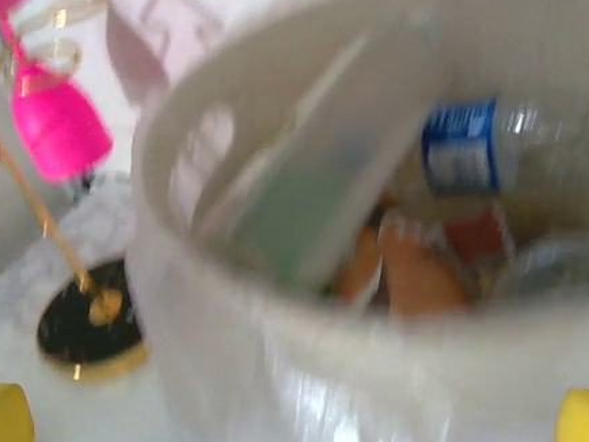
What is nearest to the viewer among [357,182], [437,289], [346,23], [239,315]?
[239,315]

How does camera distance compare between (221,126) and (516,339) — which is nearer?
(516,339)

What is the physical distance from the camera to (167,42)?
1.776 ft

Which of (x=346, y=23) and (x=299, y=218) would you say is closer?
(x=299, y=218)

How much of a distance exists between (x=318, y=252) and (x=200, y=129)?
0.333ft

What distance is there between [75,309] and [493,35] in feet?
1.58

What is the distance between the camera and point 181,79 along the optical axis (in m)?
0.28

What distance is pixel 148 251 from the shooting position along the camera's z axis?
0.19m

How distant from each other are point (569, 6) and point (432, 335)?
0.785ft

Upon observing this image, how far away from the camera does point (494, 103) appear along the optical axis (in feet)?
0.98

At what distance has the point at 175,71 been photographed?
1.856 feet

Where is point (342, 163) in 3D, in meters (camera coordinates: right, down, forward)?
(0.023, -0.027, 0.253)

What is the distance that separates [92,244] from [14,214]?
0.16 meters

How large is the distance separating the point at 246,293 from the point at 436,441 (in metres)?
0.07

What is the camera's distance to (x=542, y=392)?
0.417 ft

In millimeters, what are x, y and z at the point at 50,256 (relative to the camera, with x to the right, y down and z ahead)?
(-312, 46, 680)

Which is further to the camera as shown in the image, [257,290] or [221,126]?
[221,126]

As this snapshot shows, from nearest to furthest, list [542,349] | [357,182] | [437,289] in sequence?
1. [542,349]
2. [437,289]
3. [357,182]

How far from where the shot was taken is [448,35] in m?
0.33

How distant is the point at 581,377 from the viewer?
0.12 metres

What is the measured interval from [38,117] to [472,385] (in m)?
0.49

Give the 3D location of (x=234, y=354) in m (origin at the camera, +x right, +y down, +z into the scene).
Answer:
(-0.018, 0.040, 0.161)

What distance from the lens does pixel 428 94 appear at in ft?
0.99
